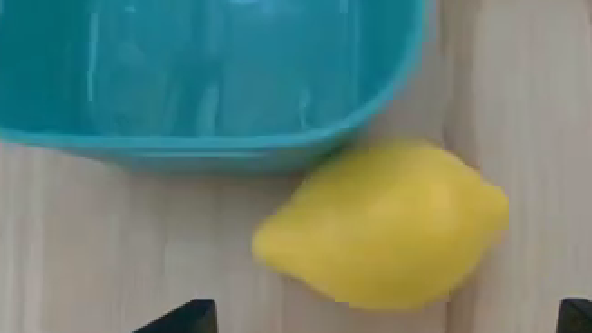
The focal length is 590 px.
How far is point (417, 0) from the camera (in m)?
0.11
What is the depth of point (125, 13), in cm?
17.6
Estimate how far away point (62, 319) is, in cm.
16.5
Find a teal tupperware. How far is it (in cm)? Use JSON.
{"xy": [200, 44], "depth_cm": 17.4}
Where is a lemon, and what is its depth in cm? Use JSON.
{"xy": [390, 223], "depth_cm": 12.8}
